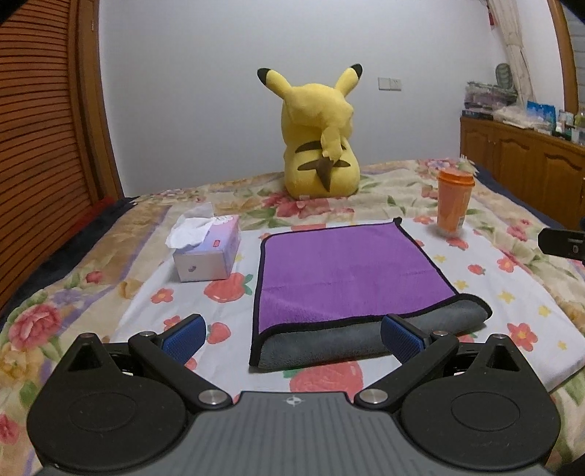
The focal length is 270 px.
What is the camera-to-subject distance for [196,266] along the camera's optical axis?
1.411ft

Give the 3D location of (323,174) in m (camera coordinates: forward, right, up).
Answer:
(0.738, 0.076, 0.223)

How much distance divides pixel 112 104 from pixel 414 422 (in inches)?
86.31

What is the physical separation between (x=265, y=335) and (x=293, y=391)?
0.067 metres

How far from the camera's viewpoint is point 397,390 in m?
0.062

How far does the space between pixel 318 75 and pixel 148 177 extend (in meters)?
1.367

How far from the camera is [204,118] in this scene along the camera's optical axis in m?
1.554

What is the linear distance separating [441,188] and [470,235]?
0.133 meters

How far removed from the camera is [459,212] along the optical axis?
0.473 metres

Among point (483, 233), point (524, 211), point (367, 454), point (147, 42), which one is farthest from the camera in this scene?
point (147, 42)

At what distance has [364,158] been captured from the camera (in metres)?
1.776

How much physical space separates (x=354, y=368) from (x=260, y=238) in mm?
359

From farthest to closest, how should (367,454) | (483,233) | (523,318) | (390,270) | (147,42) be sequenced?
(147,42), (483,233), (390,270), (523,318), (367,454)

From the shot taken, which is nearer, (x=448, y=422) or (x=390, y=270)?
(x=448, y=422)

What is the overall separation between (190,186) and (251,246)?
4.812ft

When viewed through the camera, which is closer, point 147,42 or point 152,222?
point 152,222

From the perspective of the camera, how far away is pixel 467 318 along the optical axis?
0.284 m

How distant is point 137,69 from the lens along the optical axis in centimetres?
129.6

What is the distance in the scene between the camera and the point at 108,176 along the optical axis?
1.505 metres

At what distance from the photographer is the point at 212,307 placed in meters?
0.383

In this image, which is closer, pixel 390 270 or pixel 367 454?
pixel 367 454

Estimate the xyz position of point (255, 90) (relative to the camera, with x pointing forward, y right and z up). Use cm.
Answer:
(149.6, -25.5, 103.7)

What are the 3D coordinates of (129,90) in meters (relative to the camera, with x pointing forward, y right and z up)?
(1.368, -1.151, 1.129)
